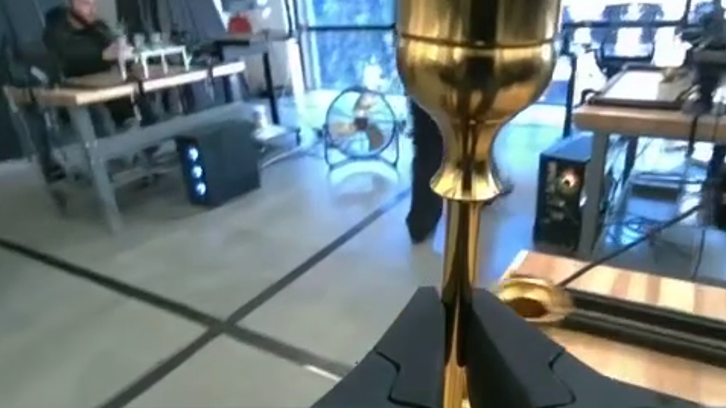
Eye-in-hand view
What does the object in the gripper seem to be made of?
Shiny gold-coloured metal, like brass
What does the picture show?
A gripper holds a shiny gold-coloured metal object upright in a workshop-like room with workbenches, computers and a floor fan.
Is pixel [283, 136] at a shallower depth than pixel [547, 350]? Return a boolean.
false
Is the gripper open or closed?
Closed on an object
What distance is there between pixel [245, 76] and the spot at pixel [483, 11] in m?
4.8
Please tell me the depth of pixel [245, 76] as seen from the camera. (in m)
4.6
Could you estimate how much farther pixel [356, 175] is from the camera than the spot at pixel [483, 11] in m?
3.9
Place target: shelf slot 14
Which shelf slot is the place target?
Slot 14
